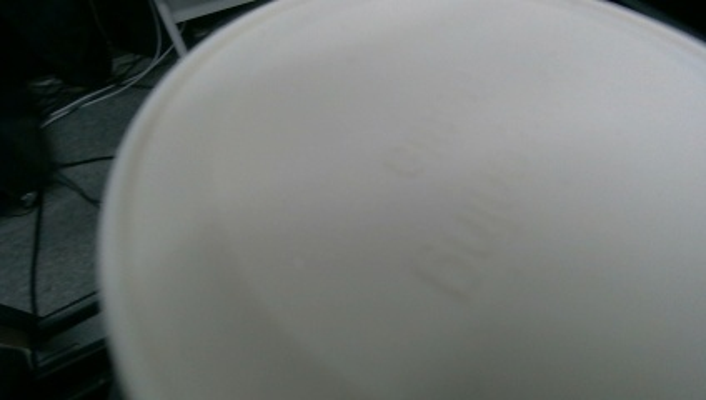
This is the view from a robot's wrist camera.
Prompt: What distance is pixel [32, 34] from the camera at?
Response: 167.1 cm

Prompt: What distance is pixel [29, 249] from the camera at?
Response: 138.8 cm

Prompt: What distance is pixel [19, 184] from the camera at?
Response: 147.0 cm

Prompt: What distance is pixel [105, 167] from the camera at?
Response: 158.8 cm

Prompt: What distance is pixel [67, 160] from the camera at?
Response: 160.8 cm

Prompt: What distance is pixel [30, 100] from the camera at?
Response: 179.9 cm

